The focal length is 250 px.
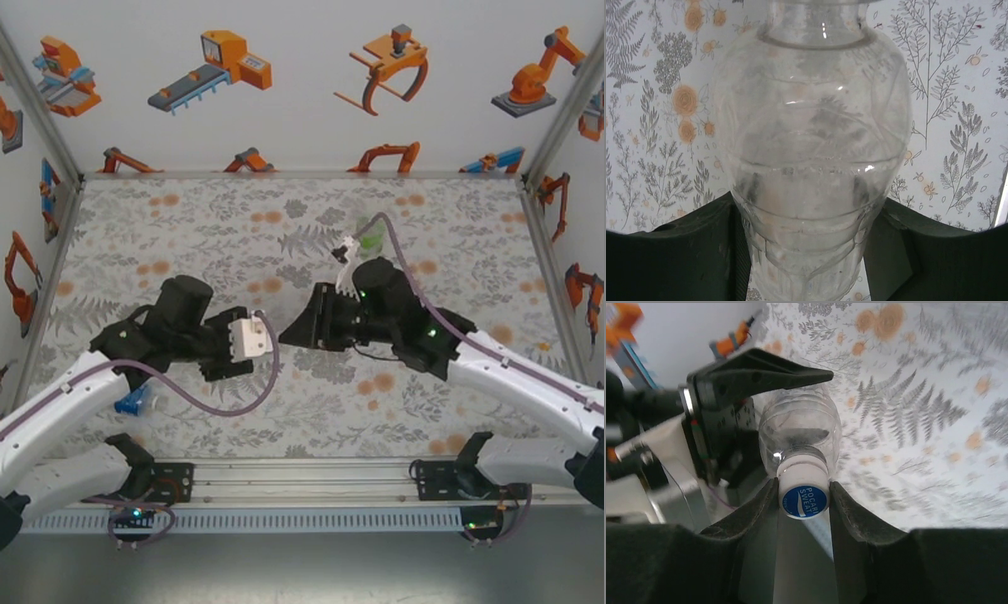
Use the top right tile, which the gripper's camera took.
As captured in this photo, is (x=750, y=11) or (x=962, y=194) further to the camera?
(x=750, y=11)

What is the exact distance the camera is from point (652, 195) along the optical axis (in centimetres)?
37.0

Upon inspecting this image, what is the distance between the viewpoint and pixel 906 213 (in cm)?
9.3

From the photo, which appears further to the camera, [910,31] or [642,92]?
[642,92]

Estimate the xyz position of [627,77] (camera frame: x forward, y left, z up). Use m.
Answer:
(0.359, 0.262, 0.109)

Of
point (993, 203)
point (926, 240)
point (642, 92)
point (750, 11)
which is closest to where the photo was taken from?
point (926, 240)

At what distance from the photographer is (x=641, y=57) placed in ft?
1.139

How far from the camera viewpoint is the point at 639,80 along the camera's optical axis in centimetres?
35.3

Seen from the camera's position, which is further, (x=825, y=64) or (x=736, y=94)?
(x=736, y=94)

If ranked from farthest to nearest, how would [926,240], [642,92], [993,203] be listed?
1. [642,92]
2. [993,203]
3. [926,240]

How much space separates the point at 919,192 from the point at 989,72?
0.132 m

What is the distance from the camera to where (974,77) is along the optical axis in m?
0.231

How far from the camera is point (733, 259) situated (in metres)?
0.099

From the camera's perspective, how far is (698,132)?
0.332m

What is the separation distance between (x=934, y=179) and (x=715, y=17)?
0.319m

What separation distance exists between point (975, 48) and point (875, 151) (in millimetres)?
135

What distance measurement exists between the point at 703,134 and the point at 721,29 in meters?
0.137

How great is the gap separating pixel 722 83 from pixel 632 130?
17.5 cm

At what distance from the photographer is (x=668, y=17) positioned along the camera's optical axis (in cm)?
32.6

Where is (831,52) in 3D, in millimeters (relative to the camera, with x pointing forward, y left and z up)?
(281, -30, 113)

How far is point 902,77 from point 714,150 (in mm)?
245

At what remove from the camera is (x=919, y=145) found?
0.253 m

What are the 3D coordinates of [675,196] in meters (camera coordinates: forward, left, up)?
(0.357, 0.189, -0.067)
